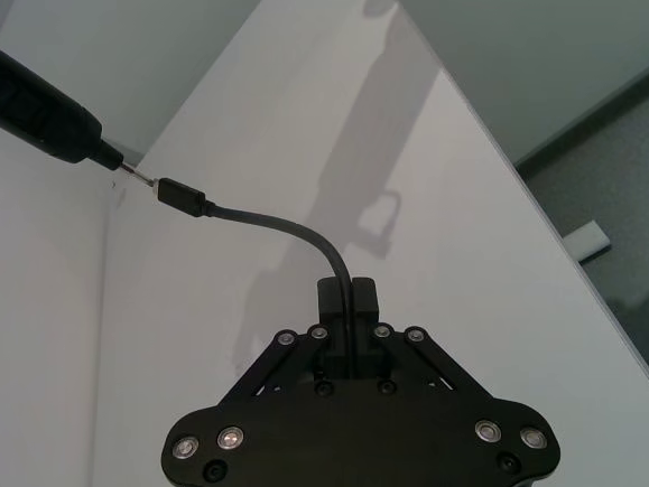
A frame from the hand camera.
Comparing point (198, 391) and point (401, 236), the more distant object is point (198, 391).
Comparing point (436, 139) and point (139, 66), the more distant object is point (139, 66).
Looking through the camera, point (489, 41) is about 87 centimeters away.
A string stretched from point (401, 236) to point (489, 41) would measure 75 centimeters.
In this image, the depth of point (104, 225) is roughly 84 centimeters.
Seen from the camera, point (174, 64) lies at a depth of 81 centimeters.
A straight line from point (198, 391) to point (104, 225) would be 55 centimeters long.
